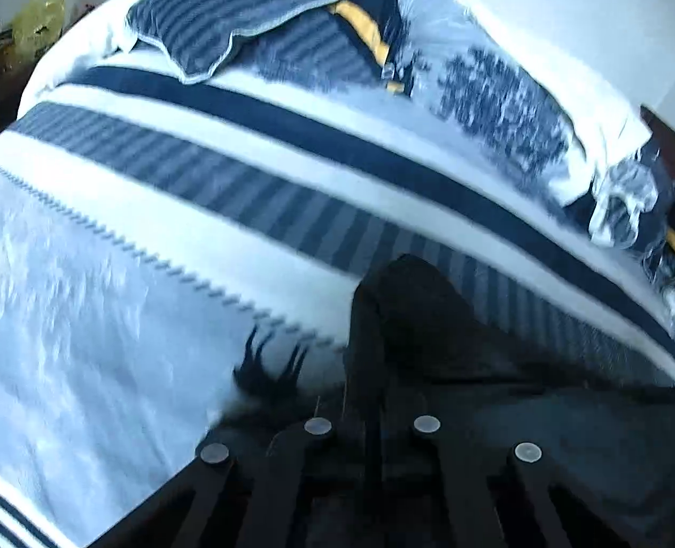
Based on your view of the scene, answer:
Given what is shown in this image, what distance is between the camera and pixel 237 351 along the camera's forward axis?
0.232m

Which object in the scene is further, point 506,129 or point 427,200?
point 506,129

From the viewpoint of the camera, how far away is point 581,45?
97.0 cm

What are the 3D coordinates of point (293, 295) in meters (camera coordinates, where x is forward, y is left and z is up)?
(0.278, 0.038, -0.018)

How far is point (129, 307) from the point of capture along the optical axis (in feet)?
0.738

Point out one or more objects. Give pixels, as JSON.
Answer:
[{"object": "large black garment", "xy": [470, 336]}]

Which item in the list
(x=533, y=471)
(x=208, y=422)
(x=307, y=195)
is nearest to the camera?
(x=533, y=471)

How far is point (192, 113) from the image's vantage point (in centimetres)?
39.6

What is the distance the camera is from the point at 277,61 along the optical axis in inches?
21.71

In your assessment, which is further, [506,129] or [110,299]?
[506,129]

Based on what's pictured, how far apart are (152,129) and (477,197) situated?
0.487 metres

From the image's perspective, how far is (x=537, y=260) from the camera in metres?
0.432

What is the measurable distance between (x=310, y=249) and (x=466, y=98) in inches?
20.38

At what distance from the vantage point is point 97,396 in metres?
0.177

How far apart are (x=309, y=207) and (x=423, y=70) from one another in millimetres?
488

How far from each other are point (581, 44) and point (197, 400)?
1.930 metres

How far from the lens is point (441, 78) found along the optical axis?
577 mm

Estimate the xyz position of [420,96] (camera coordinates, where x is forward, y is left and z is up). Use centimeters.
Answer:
(62.7, -17.5, 39.1)
